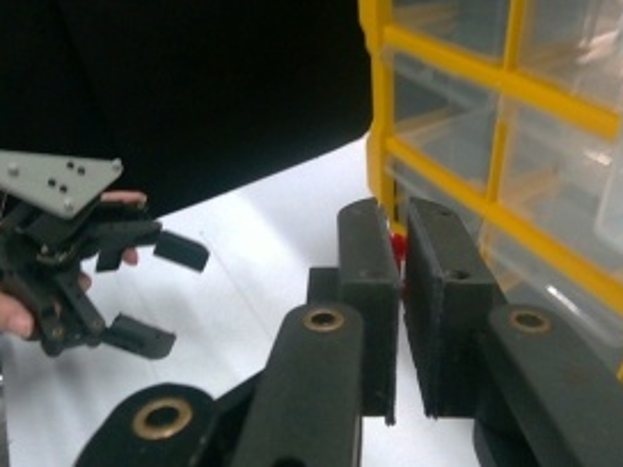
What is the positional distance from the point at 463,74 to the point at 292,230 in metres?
0.273

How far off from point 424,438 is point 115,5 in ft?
3.712

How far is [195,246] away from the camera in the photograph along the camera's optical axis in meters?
0.398

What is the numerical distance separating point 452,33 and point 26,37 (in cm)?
108.1

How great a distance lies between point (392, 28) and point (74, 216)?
0.832ft

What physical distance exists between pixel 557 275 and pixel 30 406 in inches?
15.67

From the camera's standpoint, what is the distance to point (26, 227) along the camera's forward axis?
320 mm

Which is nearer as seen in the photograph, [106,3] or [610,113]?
[610,113]

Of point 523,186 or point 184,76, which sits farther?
point 184,76

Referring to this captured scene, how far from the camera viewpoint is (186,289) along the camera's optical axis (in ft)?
1.586

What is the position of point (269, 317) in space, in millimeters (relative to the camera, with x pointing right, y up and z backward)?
(-36, -73, -445)

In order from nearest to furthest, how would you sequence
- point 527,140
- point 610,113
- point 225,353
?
point 610,113 → point 527,140 → point 225,353

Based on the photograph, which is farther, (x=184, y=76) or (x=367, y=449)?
(x=184, y=76)

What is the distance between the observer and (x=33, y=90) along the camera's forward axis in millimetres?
1142

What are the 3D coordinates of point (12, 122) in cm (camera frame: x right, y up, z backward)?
(-67.1, 25.2, -116.0)

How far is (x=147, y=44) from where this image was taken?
1186 mm

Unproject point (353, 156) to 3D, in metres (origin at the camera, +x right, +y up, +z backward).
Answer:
(0.056, 0.099, -0.636)

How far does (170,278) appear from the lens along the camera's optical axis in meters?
0.497

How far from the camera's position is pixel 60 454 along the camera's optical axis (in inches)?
14.53

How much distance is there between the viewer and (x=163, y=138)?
1.327 m

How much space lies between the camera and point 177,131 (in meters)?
1.332

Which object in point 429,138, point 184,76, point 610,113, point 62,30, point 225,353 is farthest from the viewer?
point 184,76

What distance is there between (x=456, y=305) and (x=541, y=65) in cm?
23.3
